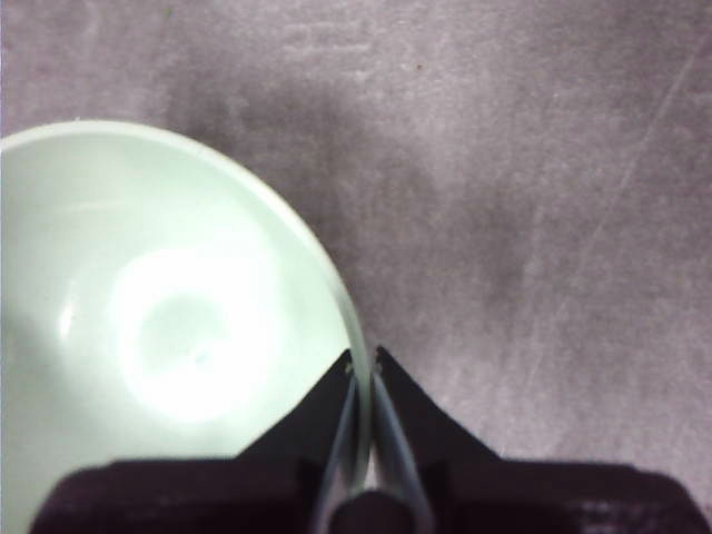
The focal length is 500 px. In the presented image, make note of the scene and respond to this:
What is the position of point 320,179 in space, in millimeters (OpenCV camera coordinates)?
(-15, -30, 177)

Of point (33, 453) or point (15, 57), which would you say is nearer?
point (33, 453)

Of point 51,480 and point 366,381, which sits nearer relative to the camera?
point 366,381

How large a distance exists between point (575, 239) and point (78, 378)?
163 millimetres

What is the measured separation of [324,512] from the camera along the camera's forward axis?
0.075 metres

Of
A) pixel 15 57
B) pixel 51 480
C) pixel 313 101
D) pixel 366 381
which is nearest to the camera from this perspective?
pixel 366 381

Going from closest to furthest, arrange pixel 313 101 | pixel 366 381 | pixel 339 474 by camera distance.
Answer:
pixel 339 474 < pixel 366 381 < pixel 313 101

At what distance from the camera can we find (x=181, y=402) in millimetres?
166

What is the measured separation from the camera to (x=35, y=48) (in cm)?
20.8

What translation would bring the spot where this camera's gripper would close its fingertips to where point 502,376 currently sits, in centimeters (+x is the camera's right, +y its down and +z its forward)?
(4.4, 1.0, 2.6)

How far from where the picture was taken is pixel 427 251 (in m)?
0.167

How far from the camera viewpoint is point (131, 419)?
16.4 centimetres

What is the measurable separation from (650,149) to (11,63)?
248 millimetres

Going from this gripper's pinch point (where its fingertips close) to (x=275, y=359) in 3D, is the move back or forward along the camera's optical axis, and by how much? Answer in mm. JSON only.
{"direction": "forward", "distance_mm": 26}

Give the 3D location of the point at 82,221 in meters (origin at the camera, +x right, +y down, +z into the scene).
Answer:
(-0.083, -0.013, 0.148)

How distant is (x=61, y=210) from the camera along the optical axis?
0.469 ft

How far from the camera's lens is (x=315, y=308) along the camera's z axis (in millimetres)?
146

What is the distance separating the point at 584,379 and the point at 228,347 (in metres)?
0.113

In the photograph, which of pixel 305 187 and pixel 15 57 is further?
pixel 15 57

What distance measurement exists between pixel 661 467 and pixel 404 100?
14.0cm

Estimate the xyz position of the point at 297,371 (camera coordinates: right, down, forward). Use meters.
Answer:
(-0.021, 0.032, 0.153)

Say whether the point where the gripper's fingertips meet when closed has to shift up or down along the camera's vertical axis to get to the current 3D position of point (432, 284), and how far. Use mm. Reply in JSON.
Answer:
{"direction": "up", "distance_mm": 20}

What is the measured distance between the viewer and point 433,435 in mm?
87

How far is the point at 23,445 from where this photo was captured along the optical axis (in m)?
0.148

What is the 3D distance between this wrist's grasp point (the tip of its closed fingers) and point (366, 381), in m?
0.020

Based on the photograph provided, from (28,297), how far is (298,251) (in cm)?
8.4

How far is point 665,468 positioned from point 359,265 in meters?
0.111
